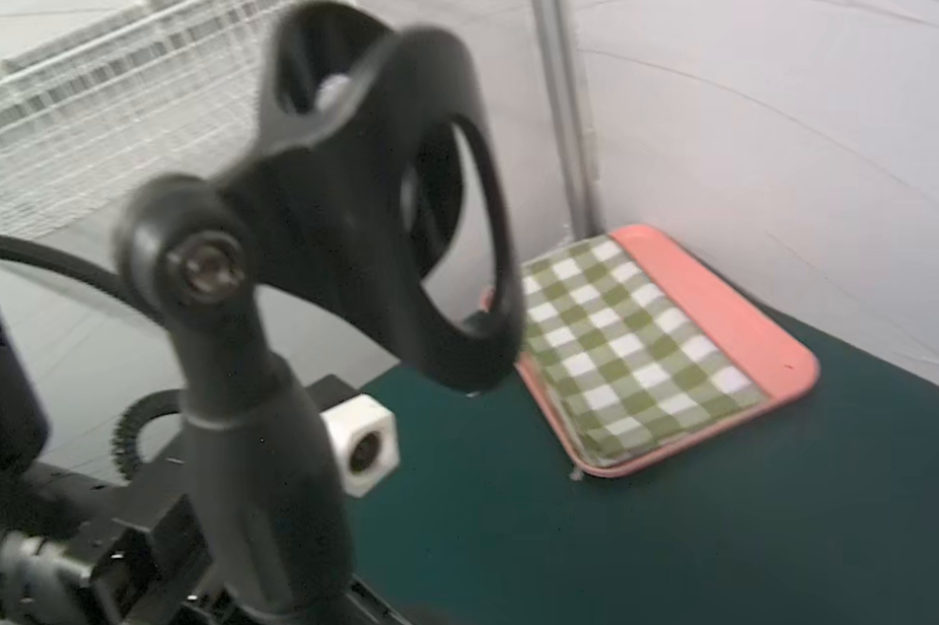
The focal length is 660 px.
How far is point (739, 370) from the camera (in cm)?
58.2
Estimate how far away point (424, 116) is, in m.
0.093
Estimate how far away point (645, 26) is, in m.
0.623
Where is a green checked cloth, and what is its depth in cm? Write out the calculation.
Pixel: (638, 379)
Endpoints: (545, 385), (683, 312)
Size in the image = √((683 - 545)² + (385 - 312)²) = 156 px
True size ≈ 15.3 cm
Depth = focal length × true size / size in the image = 660 × 15.3 / 156 = 64.7 cm
